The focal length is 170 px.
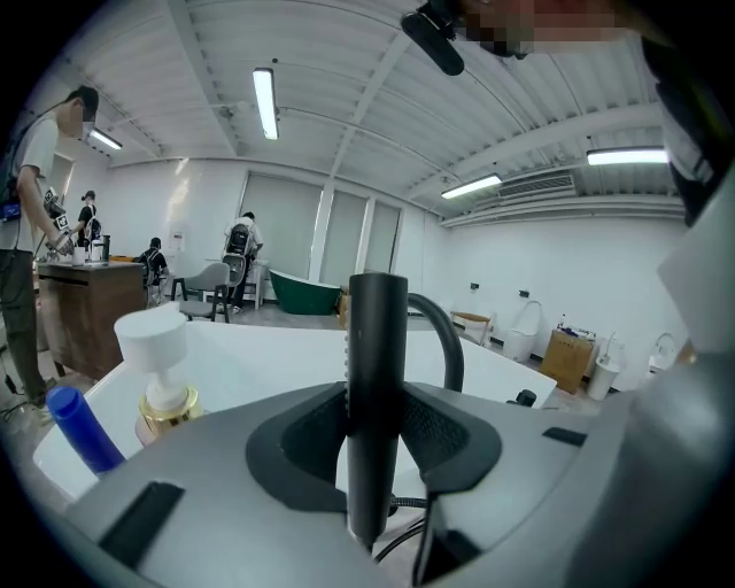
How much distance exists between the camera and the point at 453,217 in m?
3.998

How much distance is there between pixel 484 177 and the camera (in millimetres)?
2013

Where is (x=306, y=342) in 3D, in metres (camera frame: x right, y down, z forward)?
(-0.278, 0.199, 0.710)

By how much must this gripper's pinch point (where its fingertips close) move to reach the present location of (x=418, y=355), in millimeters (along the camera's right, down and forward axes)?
(216, 224, 671)

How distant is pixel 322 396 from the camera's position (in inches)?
3.17

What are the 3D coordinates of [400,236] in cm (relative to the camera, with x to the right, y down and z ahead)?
(67.8, -140.2, 386.7)

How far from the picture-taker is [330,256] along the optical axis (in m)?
3.483

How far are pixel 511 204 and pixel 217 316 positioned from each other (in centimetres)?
501.5

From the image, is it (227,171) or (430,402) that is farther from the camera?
(227,171)

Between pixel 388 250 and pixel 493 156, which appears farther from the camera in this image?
pixel 388 250

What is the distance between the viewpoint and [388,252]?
3.941 metres

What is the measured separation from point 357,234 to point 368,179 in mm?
1164

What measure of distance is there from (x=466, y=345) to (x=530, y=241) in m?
3.132

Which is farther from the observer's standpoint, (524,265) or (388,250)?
(388,250)

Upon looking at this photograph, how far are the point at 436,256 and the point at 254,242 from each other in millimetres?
4024

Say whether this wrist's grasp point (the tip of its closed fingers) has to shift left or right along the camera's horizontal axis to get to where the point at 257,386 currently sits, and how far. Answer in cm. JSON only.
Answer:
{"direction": "left", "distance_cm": 33.6}

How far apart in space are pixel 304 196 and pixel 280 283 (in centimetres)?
185.9

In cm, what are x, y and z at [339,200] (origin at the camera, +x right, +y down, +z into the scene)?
(-66.0, -202.1, 335.1)

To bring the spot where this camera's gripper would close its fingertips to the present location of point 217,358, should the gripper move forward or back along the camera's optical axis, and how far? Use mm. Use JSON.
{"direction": "forward", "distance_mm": 365}

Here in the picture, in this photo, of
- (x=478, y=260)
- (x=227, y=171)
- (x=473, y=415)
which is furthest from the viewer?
(x=478, y=260)

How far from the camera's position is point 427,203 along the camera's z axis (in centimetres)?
370.2

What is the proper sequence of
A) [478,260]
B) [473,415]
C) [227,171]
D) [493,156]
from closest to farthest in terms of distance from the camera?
[473,415] → [493,156] → [227,171] → [478,260]

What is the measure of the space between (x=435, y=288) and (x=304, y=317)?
10.912ft

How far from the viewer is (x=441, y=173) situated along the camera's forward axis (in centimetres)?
249.0

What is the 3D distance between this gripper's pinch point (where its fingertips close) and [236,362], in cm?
63.1

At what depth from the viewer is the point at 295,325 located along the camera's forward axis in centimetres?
228.4

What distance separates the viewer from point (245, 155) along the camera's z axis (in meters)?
2.239
